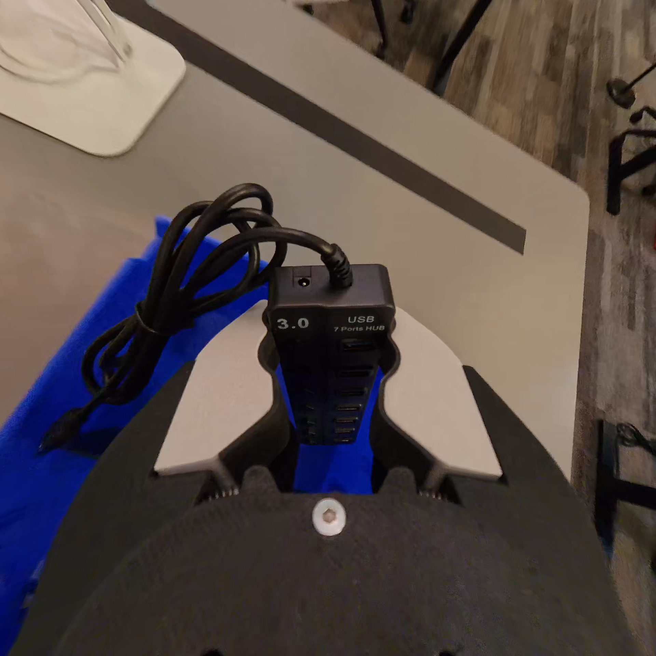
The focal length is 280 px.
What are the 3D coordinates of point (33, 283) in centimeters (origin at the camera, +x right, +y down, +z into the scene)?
(-25.0, -3.8, 23.4)

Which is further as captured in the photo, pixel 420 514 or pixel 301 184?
pixel 301 184

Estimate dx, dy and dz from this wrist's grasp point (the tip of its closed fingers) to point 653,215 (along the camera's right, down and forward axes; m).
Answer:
(2.117, -0.719, 1.645)

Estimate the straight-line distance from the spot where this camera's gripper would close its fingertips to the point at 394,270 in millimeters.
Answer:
216

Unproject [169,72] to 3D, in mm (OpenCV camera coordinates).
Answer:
(-176, -285, 307)

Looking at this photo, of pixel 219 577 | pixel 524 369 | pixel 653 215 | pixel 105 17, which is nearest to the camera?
pixel 219 577

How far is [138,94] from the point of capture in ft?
0.956

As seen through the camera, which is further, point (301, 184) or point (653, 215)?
point (653, 215)

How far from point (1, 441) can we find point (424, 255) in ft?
1.268

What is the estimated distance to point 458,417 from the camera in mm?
73

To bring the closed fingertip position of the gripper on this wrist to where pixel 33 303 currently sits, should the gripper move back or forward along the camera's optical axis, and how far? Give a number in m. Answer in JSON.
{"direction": "forward", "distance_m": 0.088}

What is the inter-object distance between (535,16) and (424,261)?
114.85 inches

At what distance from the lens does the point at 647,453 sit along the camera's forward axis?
1348 mm

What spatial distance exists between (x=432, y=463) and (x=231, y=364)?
0.208 ft

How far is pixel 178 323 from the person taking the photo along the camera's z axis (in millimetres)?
115

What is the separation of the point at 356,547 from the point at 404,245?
345 millimetres

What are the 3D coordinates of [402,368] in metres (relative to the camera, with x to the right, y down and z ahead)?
(0.024, 0.013, 0.088)

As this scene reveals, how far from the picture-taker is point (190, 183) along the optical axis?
290mm

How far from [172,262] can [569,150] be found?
2.442 meters

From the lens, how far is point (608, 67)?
204.0cm

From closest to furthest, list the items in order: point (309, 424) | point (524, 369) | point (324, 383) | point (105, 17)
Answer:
point (324, 383) → point (309, 424) → point (105, 17) → point (524, 369)

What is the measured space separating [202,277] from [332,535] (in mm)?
94

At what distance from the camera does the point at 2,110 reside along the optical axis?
0.831 ft

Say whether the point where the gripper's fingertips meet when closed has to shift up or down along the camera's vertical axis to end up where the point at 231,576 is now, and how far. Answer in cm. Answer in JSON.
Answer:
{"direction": "down", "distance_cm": 4.8}

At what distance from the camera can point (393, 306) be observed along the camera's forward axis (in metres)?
0.098

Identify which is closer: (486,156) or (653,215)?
(486,156)

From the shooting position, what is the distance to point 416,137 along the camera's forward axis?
0.393m
